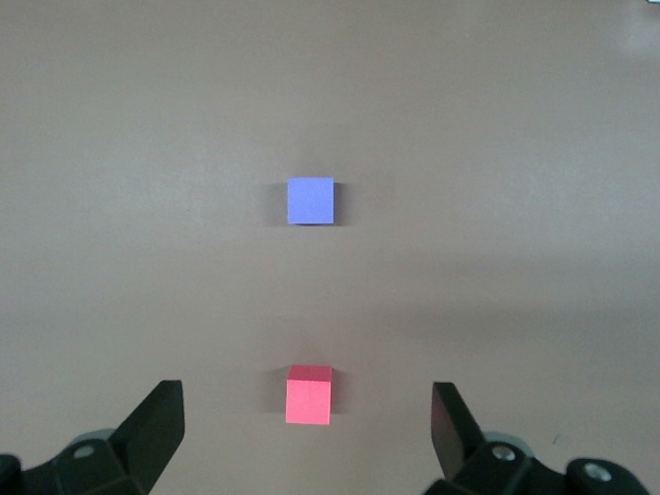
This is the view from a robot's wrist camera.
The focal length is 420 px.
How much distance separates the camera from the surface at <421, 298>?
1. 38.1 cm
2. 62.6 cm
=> 2. 62.6 cm
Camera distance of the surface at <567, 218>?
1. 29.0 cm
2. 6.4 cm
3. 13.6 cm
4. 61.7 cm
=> 4. 61.7 cm
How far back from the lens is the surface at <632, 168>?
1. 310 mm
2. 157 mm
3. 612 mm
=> 3. 612 mm
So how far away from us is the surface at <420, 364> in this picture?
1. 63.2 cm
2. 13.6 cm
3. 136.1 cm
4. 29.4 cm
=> 1. 63.2 cm
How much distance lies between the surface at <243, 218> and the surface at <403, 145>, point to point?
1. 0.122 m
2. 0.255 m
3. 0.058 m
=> 2. 0.255 m
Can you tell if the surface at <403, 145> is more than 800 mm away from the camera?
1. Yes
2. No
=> 2. No
